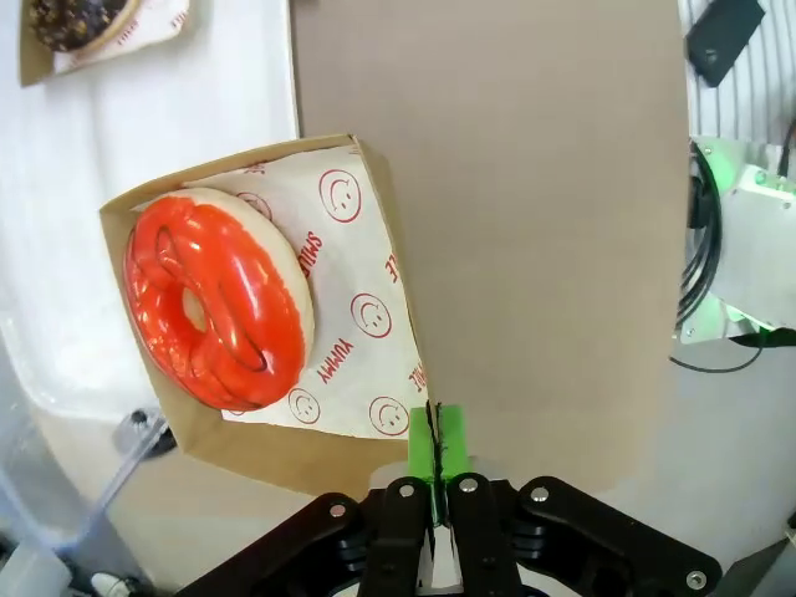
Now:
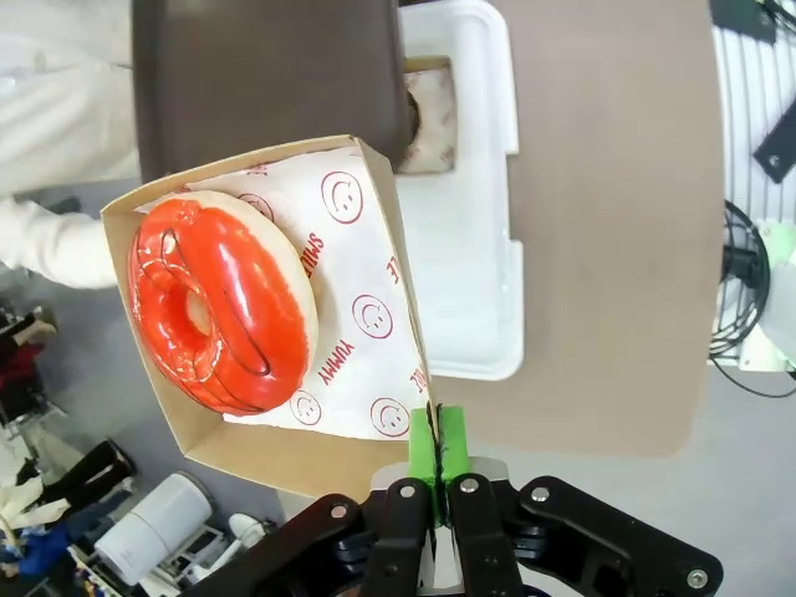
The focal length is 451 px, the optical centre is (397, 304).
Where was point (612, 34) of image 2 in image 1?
out of view
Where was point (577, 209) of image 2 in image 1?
[434, 89]
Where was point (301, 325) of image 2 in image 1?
moved
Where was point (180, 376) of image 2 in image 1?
moved
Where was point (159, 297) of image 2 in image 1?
moved
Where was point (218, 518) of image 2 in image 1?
[80, 582]
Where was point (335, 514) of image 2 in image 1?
on the gripper
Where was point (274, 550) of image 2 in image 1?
on the gripper
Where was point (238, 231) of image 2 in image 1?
moved
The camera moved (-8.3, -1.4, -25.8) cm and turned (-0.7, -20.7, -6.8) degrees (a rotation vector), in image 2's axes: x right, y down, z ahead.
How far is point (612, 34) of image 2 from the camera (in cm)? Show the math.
Match in image 1: out of view, so can't triangulate
Depth by eye ≈ 39.0 cm
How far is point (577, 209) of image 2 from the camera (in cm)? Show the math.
Match in image 1: (434, 89)
Lens distortion: too large to triangulate
Depth by eye ≈ 47.9 cm
